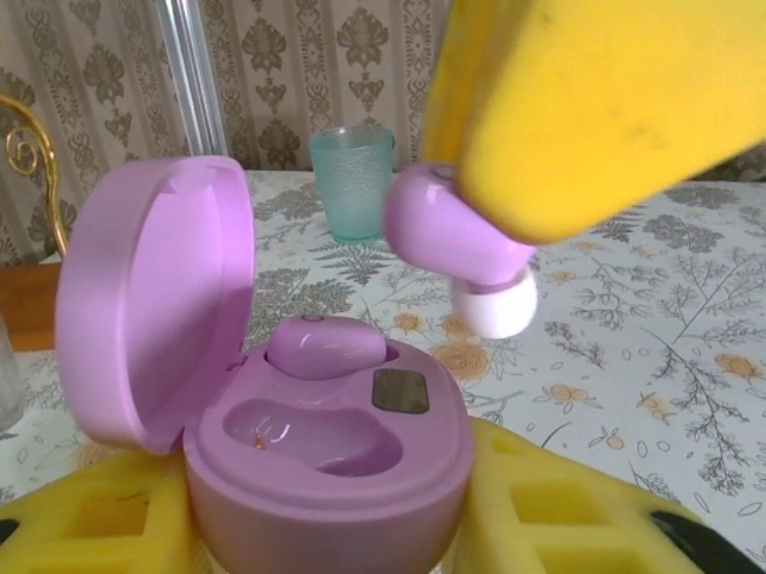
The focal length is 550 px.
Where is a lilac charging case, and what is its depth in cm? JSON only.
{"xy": [378, 440], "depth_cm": 7.3}
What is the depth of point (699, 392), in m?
0.307
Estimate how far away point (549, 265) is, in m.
0.450
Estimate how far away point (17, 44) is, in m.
0.557
